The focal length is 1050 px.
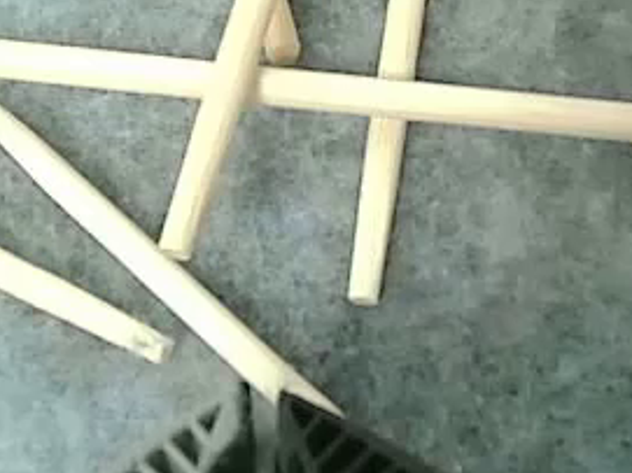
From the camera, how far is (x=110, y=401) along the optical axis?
0.525 ft

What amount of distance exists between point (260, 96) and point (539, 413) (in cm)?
6.2

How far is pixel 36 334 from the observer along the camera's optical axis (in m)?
0.16

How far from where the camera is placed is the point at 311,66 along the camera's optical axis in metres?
0.17

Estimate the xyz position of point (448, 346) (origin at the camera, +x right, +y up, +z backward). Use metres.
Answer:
(0.020, -0.016, -0.154)

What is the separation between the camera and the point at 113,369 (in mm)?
161

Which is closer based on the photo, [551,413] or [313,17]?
[551,413]

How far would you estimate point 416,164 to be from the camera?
0.16 metres

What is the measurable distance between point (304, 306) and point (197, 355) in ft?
0.06

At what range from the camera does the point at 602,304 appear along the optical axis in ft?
0.50

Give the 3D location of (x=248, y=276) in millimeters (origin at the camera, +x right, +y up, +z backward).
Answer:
(-10, -6, -162)

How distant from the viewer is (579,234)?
0.15 m

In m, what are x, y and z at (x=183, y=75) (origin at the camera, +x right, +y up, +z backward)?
(-0.020, 0.024, -0.158)

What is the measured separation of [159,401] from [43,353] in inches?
0.79

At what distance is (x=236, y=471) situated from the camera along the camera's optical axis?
120mm

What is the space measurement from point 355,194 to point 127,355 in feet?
0.14

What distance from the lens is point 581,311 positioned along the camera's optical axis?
15.2cm

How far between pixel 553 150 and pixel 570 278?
20 mm
